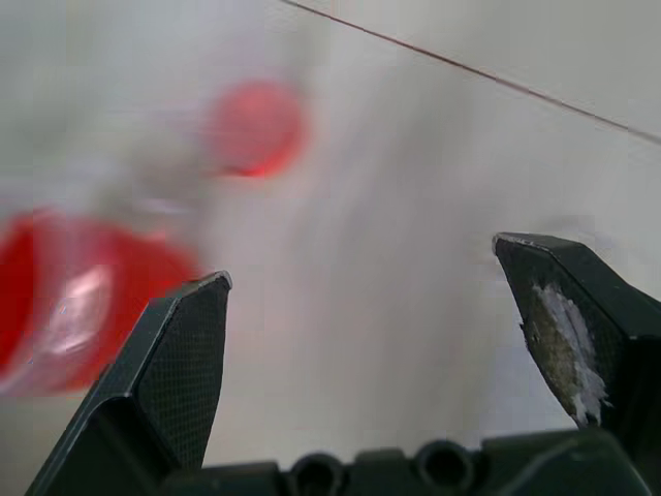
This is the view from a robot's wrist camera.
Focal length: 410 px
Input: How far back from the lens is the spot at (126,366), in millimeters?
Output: It's roughly 62 mm from the lens.
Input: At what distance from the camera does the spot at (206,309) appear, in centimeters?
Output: 8.7 cm, roughly.
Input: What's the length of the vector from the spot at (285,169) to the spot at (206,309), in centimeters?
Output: Around 15.5 cm.
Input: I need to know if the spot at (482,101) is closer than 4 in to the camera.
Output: No.
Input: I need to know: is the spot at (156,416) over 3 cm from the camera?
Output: Yes.
